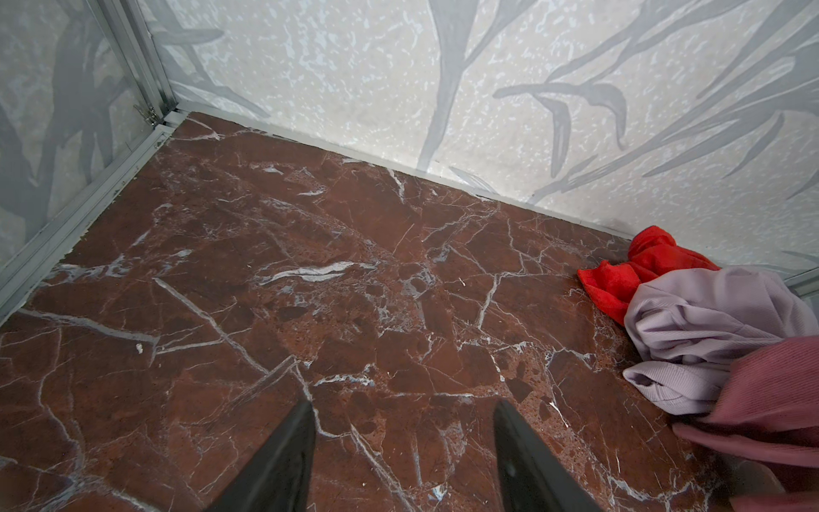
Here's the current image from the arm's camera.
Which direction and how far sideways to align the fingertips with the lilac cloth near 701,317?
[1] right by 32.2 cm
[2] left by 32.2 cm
1
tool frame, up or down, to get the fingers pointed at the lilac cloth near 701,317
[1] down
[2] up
1
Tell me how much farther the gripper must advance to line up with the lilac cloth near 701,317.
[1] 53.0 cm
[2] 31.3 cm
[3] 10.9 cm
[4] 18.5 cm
4
